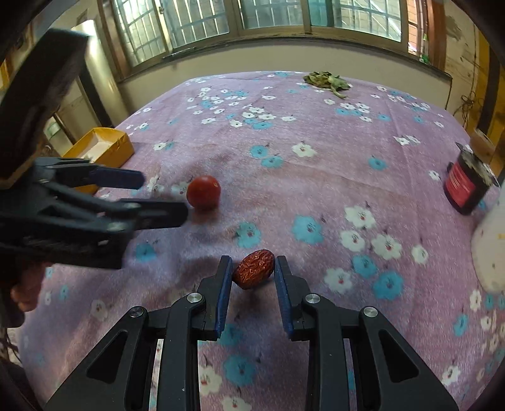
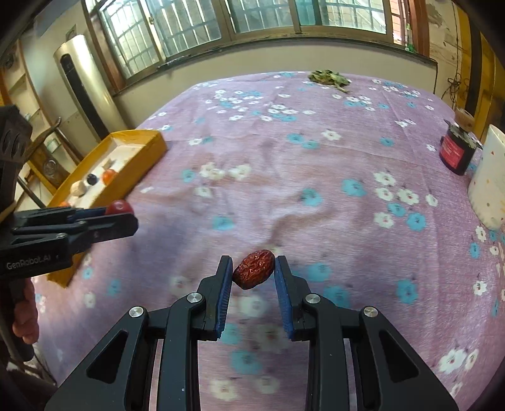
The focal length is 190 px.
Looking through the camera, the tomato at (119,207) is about 0.134 meters away.
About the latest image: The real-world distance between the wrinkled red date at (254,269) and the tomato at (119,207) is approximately 0.118 meters.
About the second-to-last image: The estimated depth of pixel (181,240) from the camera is 0.154 meters.
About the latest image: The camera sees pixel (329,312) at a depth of 0.067 meters.
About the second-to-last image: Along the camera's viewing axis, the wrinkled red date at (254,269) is 0.115 meters out.
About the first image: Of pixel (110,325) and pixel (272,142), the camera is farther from pixel (272,142).
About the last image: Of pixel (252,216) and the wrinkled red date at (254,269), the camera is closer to the wrinkled red date at (254,269).
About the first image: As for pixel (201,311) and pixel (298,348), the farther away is pixel (298,348).
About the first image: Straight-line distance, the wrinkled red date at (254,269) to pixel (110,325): 0.135 meters.
